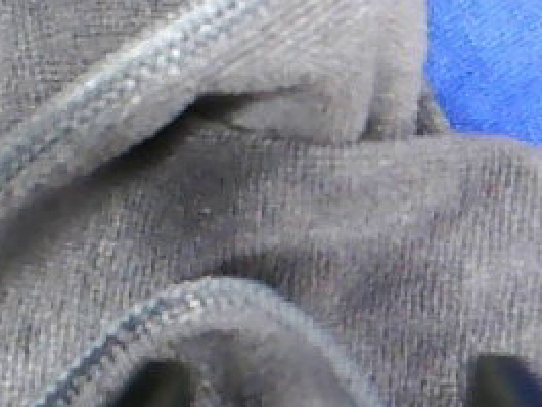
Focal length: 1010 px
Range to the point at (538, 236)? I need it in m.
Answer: 0.152 m
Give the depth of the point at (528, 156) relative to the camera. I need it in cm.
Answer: 15.6 cm
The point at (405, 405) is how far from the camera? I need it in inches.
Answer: 6.0 in
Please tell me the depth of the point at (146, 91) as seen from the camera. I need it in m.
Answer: 0.129 m
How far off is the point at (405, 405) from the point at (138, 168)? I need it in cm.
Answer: 5.4 cm
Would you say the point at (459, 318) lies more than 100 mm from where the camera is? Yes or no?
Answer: Yes
